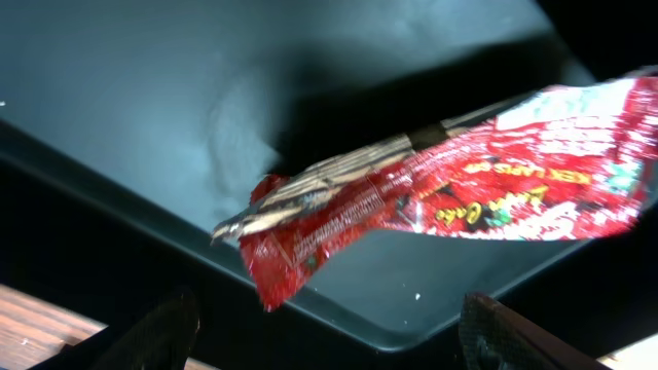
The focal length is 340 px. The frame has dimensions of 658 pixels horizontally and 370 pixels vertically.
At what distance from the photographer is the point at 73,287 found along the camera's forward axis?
0.126 metres

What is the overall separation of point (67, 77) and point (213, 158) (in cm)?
5.6

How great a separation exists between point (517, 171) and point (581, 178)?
0.060 feet

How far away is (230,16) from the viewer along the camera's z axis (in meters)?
0.105

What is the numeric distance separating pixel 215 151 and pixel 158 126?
0.074 feet

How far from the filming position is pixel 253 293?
17.3 centimetres

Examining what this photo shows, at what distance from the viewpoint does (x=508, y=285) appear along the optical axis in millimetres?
169

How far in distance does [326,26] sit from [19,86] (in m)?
0.112

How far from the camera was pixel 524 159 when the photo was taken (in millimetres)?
106

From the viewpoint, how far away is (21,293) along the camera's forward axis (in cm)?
11.6

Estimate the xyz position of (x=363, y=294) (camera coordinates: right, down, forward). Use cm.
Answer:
(1.8, 5.7, 17.5)

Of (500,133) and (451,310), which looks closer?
(500,133)

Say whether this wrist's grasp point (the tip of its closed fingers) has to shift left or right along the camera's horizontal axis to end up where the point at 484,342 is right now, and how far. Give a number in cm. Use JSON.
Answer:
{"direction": "right", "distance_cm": 4.0}

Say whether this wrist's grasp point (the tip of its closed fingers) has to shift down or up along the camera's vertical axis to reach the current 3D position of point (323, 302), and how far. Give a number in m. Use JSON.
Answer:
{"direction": "down", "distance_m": 0.029}

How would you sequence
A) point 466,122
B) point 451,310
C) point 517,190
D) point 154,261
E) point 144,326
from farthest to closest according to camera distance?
point 451,310, point 154,261, point 517,190, point 466,122, point 144,326

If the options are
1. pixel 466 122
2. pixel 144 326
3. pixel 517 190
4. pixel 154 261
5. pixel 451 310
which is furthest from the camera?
pixel 451 310

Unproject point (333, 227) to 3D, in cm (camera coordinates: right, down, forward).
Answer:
(0.1, 1.3, 10.3)

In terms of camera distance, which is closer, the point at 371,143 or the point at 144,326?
the point at 144,326

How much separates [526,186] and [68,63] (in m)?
0.162

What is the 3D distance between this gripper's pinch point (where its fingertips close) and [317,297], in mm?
86

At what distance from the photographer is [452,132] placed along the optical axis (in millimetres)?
91

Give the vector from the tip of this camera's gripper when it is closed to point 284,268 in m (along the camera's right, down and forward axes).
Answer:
(-0.013, -0.009, 0.004)

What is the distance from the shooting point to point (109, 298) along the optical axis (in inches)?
5.18

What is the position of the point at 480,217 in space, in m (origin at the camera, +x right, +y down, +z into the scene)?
(0.053, 0.011, 0.118)

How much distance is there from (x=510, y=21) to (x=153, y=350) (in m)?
0.133

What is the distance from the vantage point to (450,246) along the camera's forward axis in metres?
0.154

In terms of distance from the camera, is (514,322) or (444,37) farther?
(444,37)
